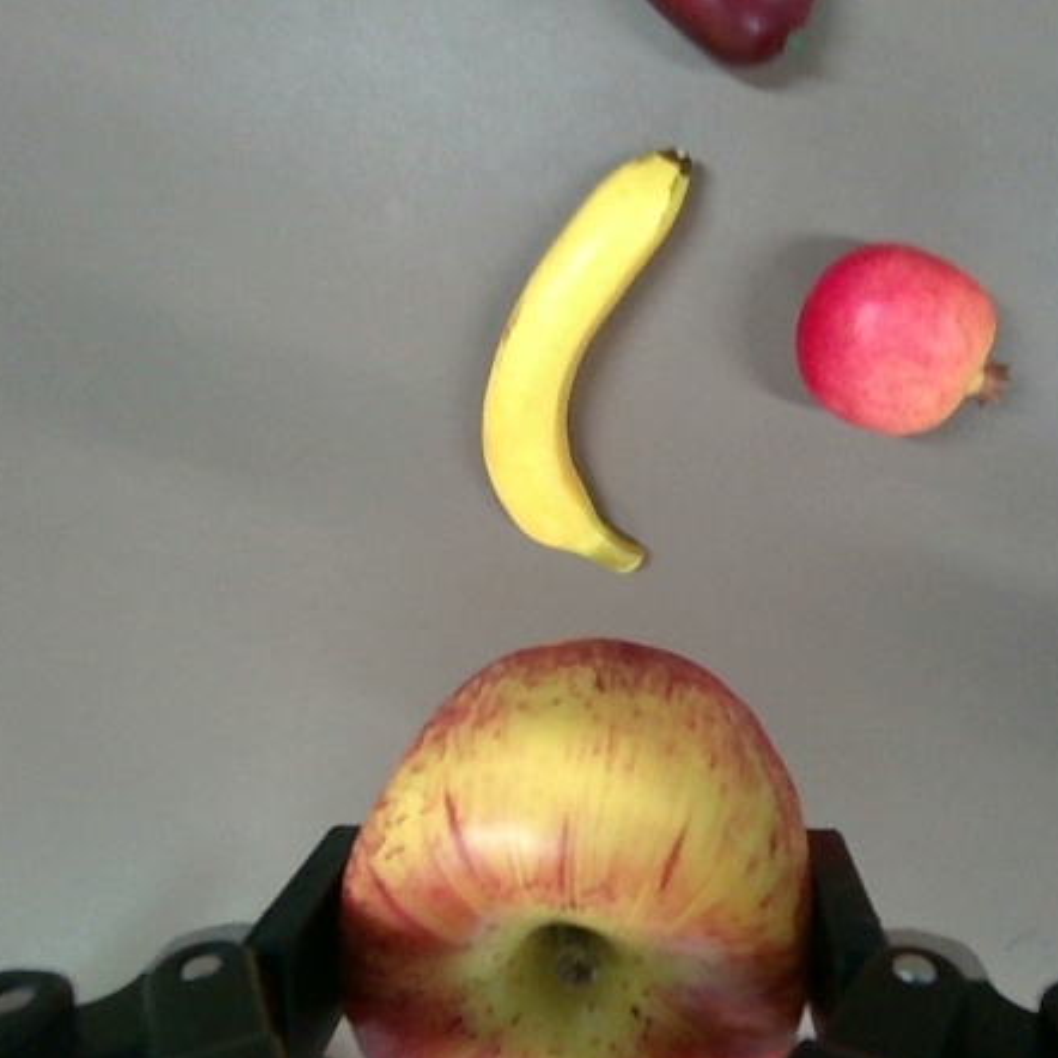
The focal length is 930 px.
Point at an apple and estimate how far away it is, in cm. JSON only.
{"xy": [578, 874], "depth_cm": 11.6}
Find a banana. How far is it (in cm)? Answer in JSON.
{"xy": [599, 252], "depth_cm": 38.8}
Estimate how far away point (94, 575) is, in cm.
51.5
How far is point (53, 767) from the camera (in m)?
0.561
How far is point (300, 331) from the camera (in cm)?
45.6
